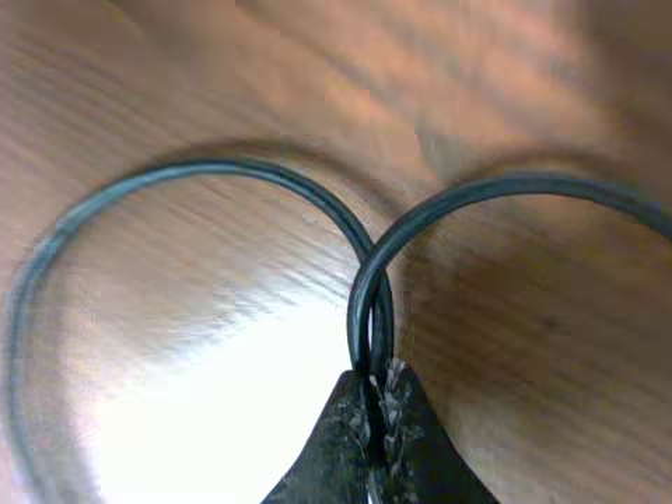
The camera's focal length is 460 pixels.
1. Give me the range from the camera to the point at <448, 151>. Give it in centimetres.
Somewhere near 10.9 centimetres.
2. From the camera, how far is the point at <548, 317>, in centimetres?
Looks like 10.5 centimetres.
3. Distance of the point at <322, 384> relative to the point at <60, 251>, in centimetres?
About 8.4 centimetres.
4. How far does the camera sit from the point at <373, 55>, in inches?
It's about 4.4 inches away.
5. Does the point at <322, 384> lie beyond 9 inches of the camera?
no
